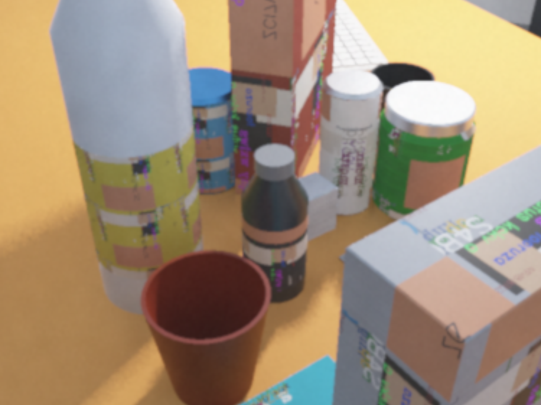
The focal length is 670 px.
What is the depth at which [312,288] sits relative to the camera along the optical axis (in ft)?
1.879

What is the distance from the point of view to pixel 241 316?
1.625ft

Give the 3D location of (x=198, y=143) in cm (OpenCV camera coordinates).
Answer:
(-6.9, -5.6, 63.6)

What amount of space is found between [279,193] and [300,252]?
6.3 centimetres

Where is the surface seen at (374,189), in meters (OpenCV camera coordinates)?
(0.102, -0.013, 0.653)

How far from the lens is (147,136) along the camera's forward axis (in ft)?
1.475

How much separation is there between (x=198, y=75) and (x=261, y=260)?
215 millimetres

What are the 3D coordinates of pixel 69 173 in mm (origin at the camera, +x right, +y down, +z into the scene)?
(-213, -31, 709)

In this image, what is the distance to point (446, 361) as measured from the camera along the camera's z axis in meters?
0.245

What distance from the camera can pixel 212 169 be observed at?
2.152 feet

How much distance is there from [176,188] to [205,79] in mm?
187

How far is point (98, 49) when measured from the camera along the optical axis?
1.337ft

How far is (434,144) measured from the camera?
578mm

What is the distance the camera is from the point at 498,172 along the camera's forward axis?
313mm

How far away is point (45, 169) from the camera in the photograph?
0.716 meters

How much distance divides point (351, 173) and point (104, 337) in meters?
0.260
